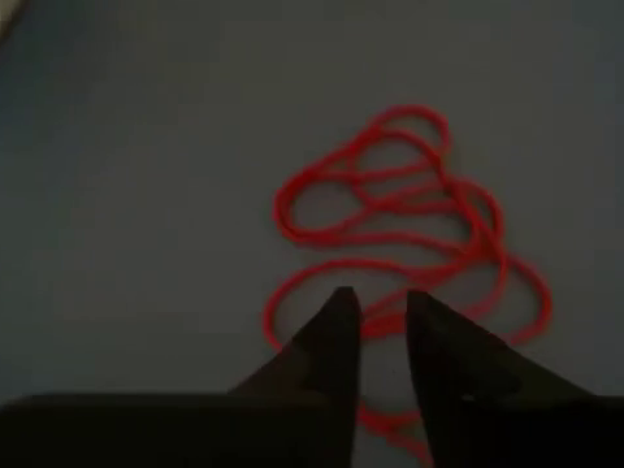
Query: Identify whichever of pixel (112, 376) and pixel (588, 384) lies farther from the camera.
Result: Pixel (112, 376)
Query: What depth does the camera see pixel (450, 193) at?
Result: 15 centimeters
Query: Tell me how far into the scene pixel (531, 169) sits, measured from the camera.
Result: 15 centimeters
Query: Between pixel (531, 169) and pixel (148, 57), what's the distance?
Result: 17 centimeters
